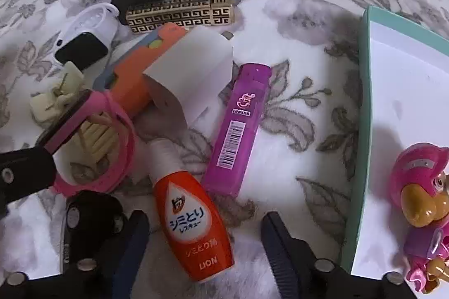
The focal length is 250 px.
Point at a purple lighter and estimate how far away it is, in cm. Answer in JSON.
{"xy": [240, 126], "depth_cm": 12.9}
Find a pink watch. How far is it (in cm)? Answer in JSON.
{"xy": [99, 143], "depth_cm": 14.8}
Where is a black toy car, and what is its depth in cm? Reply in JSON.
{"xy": [91, 217], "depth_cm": 10.7}
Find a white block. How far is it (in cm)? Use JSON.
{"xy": [194, 73], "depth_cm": 11.2}
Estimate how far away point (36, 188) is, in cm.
8.2
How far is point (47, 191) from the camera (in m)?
0.14
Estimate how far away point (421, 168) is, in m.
0.08
